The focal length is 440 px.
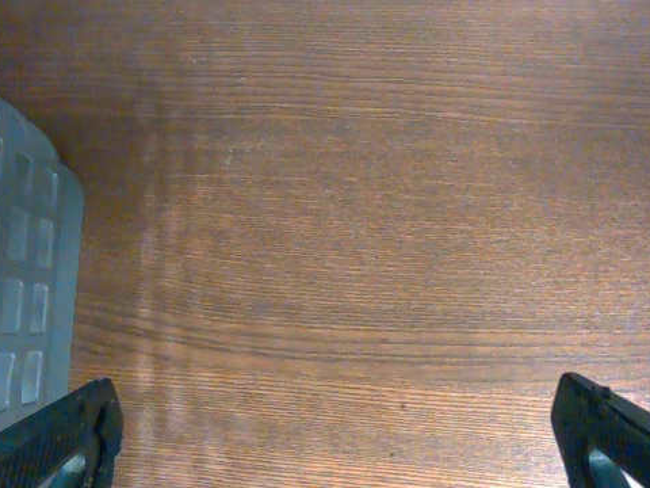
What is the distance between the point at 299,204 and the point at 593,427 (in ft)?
0.788

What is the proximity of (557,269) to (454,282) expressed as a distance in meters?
0.066

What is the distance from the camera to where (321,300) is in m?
0.285

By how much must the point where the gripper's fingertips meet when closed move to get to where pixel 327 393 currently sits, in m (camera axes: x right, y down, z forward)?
(-0.001, 0.059, 0.177)

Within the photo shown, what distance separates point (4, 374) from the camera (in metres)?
0.227

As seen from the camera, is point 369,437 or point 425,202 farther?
point 425,202

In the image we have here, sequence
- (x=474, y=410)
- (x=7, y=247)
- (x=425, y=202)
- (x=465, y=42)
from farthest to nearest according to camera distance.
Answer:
(x=465, y=42), (x=425, y=202), (x=474, y=410), (x=7, y=247)

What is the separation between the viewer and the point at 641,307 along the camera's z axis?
0.865 feet

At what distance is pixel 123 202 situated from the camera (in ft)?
1.025

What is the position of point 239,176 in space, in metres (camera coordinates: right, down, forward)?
(-0.059, -0.047, 0.308)

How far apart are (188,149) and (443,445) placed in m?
0.258

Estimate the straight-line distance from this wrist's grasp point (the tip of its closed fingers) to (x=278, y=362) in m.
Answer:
0.191

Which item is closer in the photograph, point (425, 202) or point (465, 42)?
point (425, 202)

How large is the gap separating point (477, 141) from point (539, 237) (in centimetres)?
7.7

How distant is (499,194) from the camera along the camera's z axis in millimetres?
287

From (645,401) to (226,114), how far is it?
328 millimetres

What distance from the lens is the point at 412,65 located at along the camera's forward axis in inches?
12.33

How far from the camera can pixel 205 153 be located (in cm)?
31.4

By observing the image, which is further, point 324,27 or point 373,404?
point 324,27

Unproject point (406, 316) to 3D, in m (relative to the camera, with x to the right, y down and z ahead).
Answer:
(0.052, 0.046, 0.277)

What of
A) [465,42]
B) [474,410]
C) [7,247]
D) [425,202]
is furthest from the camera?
[465,42]

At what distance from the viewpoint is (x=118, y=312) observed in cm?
29.6

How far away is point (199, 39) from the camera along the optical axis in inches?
13.17

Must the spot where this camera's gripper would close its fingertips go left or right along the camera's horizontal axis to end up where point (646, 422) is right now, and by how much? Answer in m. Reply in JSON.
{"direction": "right", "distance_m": 0.050}

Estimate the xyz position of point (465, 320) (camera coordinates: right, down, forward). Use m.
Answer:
(0.088, 0.048, 0.273)

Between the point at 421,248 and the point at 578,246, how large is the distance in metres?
0.100

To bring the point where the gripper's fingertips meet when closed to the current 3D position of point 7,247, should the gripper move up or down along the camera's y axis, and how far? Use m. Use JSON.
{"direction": "up", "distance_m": 0.032}
